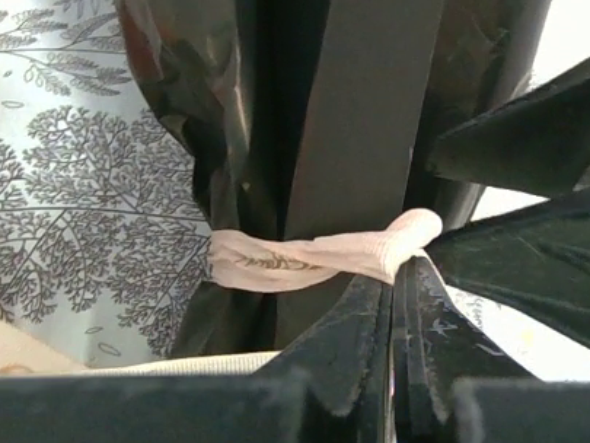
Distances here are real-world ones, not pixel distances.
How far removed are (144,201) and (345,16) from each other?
0.477ft

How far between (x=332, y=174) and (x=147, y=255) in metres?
0.133

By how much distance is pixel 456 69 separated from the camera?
205mm

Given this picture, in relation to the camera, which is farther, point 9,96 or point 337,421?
point 9,96

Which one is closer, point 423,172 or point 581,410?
point 581,410

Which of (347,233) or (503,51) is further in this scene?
(503,51)

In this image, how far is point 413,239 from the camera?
13.5 cm

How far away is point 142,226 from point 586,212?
0.184 m

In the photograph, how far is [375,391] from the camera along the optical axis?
2.86 inches

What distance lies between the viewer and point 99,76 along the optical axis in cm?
26.9

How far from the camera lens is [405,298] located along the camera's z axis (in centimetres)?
11.0

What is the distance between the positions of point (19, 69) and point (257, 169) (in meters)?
0.130

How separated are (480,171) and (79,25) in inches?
6.77

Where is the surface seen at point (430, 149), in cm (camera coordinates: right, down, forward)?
(4.6, -2.4, 20.7)

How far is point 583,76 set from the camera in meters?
0.174

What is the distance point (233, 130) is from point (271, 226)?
2.8 cm

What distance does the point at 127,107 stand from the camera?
0.893 feet

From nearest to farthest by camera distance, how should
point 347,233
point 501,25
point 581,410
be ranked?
1. point 581,410
2. point 347,233
3. point 501,25

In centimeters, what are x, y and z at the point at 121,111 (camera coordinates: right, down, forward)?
(-6.9, -4.6, 27.1)

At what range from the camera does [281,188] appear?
0.178 m

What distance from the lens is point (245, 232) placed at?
6.89 inches

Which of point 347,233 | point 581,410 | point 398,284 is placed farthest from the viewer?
point 347,233

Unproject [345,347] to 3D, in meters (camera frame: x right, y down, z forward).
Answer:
(0.007, 0.017, 0.088)
